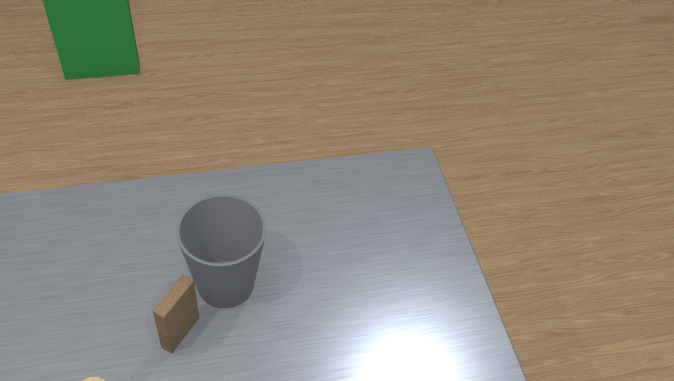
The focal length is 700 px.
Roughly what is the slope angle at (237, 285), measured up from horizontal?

83 deg

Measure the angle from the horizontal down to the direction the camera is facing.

50 deg

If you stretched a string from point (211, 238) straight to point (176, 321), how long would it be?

3.8 inches

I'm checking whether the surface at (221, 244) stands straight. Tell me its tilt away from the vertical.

8 deg

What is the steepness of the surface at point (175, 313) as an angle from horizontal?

90 deg

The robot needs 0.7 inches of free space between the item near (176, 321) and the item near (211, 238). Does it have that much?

No

